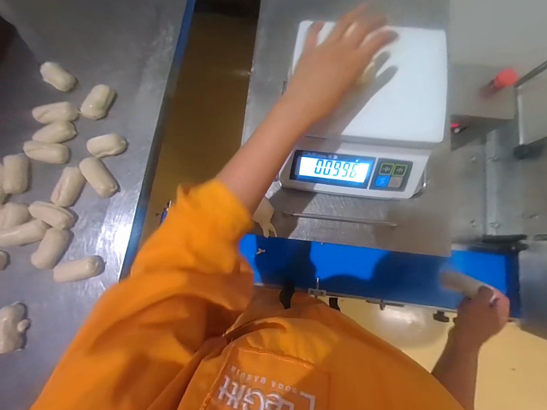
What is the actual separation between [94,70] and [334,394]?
2.533 ft

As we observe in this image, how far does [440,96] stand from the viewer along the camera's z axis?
0.364 m

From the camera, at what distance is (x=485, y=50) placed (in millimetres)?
852

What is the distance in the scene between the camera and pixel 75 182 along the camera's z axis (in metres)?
0.549

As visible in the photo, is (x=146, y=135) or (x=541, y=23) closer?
(x=146, y=135)

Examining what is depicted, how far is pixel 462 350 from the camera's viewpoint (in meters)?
0.406

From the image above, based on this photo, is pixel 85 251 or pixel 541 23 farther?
pixel 541 23

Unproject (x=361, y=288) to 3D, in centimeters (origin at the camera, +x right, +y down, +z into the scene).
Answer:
(23.7, 22.5, 65.2)

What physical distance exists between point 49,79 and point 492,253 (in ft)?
3.877

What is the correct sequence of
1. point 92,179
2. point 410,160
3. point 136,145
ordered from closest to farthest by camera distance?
point 410,160 < point 92,179 < point 136,145

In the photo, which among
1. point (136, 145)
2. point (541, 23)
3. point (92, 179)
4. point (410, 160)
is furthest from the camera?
point (541, 23)

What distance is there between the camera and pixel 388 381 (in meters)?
0.205

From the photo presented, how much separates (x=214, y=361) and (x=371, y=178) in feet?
1.178

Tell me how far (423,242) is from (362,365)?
0.335m

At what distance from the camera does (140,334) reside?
18.3 cm

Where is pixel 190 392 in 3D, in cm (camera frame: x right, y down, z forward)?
(-5.5, 12.4, 16.0)

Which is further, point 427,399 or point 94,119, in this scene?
point 94,119

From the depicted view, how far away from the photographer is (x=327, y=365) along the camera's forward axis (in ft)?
0.652

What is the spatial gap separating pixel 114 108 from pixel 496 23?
1.193m

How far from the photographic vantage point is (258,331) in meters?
0.240

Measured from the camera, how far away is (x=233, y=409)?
6.30 inches

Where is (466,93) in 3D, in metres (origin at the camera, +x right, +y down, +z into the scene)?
(0.505, -0.290, 0.629)

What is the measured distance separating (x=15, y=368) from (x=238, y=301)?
0.711 meters
